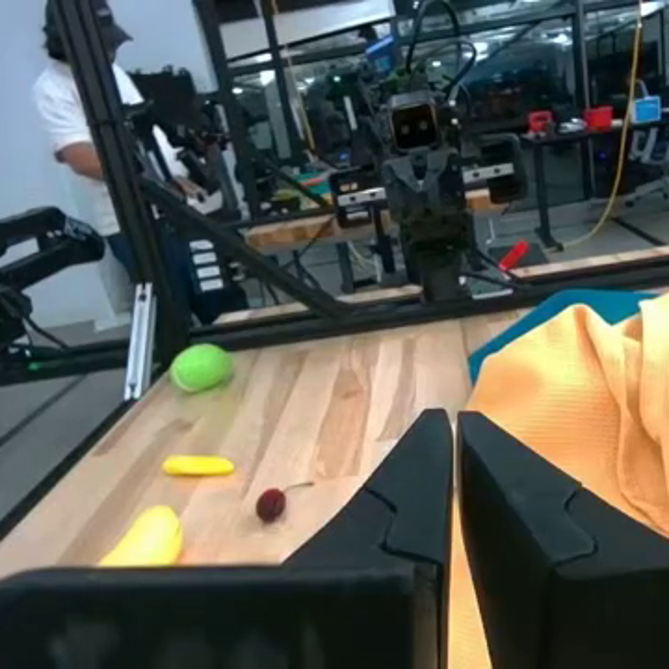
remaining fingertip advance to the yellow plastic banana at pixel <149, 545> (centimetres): 21.4
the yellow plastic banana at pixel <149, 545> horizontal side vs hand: left
